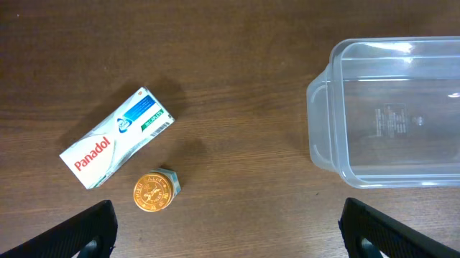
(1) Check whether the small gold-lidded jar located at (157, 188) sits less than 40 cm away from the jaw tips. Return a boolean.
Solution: True
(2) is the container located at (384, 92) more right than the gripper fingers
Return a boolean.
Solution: True
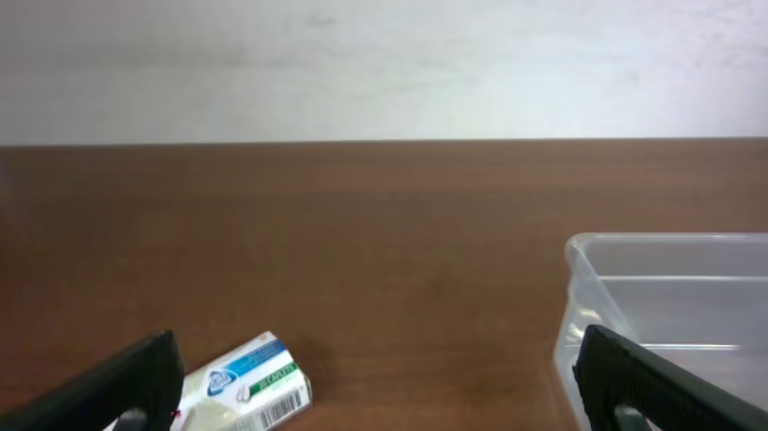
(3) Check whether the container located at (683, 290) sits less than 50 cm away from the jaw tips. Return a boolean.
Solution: True
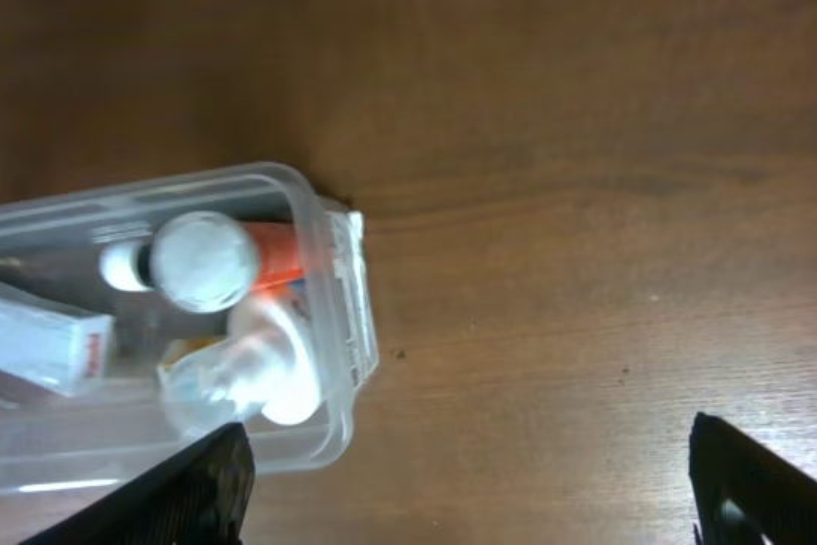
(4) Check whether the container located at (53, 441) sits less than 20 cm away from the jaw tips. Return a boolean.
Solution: False
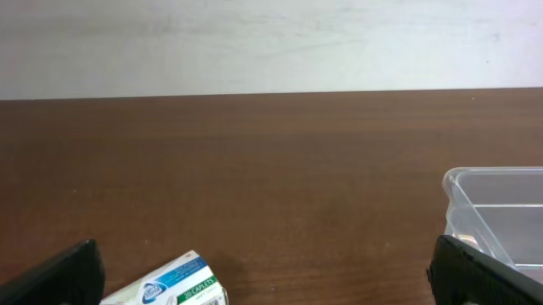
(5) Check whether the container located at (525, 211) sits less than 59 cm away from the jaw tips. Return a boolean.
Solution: True
